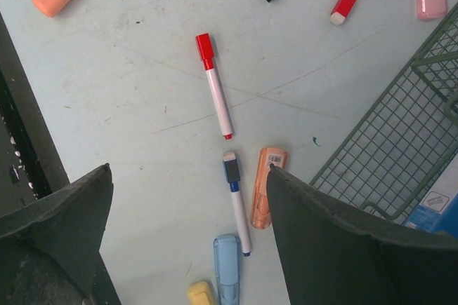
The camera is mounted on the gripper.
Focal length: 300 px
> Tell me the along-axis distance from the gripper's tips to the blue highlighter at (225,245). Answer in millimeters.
Still 26 millimeters.
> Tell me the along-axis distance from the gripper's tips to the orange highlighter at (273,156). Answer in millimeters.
Still 94 millimeters.
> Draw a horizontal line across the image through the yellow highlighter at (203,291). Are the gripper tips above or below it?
In the image, the gripper tips are above the yellow highlighter at (203,291).
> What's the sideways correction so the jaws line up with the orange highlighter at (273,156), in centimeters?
Roughly 8.3 centimeters to the right for the orange highlighter at (273,156).
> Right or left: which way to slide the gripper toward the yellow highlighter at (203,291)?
I'd say right.
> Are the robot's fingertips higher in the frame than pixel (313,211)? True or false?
True.
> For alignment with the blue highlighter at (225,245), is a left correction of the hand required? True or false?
False.
